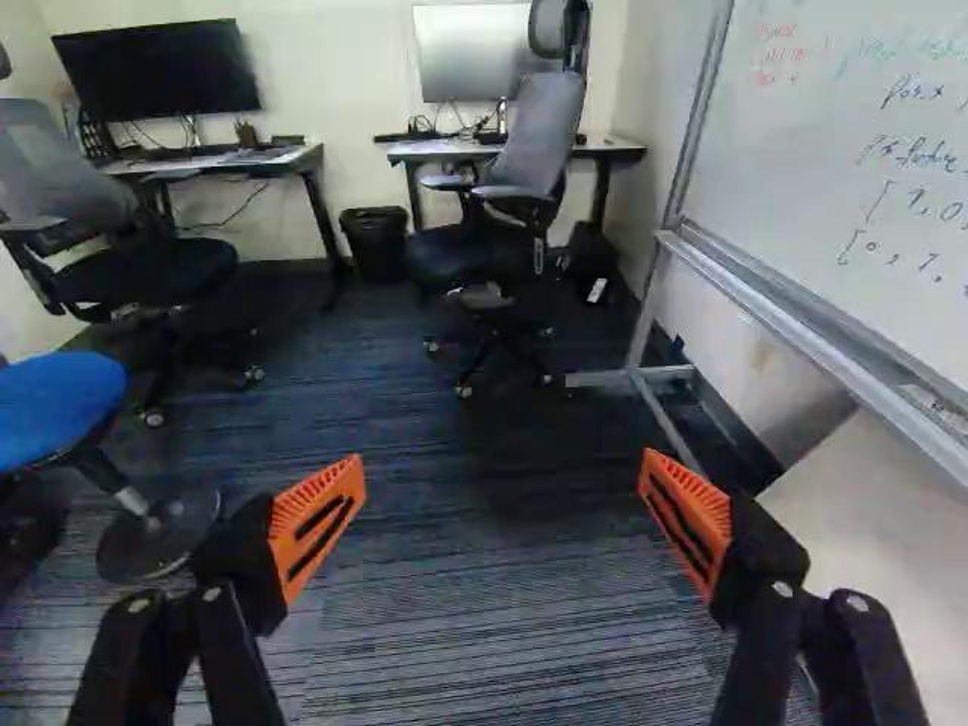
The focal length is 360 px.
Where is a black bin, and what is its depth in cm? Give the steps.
Pixel: (374, 230)
Edges: (373, 207), (373, 280)
Span in the image = 280 - 207 = 73 px
Physical span ≈ 42.8 cm
Distance from the camera = focal length · physical span / span in the image = 360 · 42.8 / 73 = 211.1 cm
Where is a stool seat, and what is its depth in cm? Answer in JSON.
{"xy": [82, 392], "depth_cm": 69.3}
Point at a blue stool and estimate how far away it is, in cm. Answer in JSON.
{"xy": [156, 530], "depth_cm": 95.9}
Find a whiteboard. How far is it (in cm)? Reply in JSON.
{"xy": [832, 167], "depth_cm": 59.7}
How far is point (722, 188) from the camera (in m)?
0.869
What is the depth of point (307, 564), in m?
0.136
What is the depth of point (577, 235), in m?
2.380
